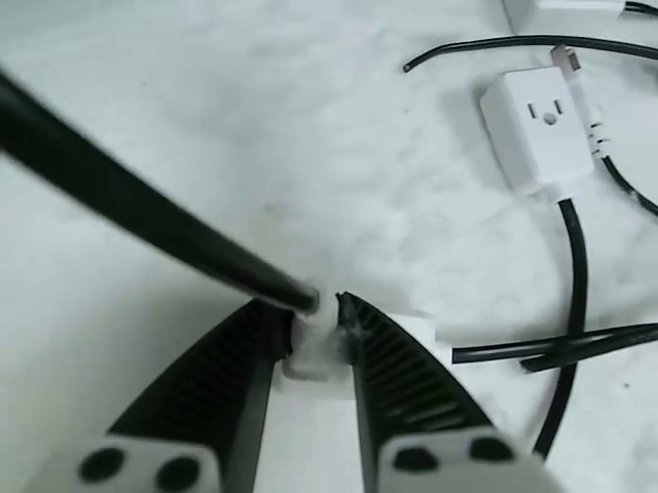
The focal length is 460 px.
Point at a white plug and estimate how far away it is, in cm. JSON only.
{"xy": [536, 127], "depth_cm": 18.1}
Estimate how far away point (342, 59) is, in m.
0.189
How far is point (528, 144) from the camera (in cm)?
17.9
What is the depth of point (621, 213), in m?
0.187
